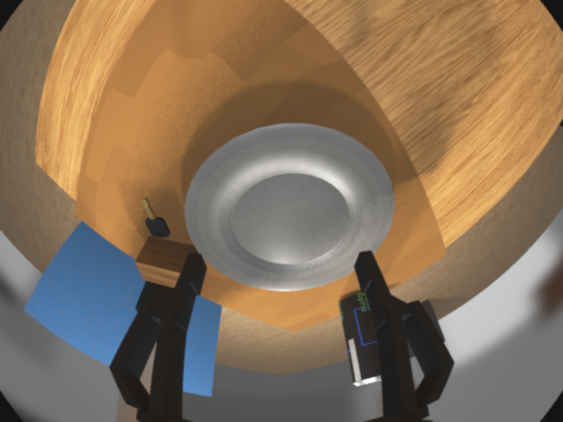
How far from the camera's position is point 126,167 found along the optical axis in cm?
14.8

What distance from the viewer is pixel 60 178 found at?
0.474ft

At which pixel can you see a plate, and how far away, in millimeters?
(288, 207), 175 millimeters

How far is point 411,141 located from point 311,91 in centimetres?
9.3

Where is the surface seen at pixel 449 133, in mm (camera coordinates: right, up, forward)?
(152, 70, 135)

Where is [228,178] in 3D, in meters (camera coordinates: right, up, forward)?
(-0.039, 0.024, 0.149)

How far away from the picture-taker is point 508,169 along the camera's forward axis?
15.2 cm

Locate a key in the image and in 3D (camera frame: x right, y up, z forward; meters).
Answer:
[156, 222], at (-0.126, -0.012, 0.182)

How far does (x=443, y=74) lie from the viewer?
10.4 centimetres

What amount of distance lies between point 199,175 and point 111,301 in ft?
1.658

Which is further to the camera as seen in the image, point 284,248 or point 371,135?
point 284,248

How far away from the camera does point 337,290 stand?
269 mm

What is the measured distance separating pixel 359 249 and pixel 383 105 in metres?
0.139

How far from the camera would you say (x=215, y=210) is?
16.7 centimetres

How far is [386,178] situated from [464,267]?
8.639 ft

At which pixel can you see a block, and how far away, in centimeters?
(163, 260), 18.0 centimeters

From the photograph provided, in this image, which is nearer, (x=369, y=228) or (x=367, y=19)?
(x=367, y=19)

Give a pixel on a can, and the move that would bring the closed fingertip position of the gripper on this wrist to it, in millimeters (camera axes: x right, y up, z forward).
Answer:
(360, 338), offset (101, -131, 90)

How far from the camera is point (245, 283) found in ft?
0.741

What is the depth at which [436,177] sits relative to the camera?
0.163 metres

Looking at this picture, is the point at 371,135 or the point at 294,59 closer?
the point at 294,59
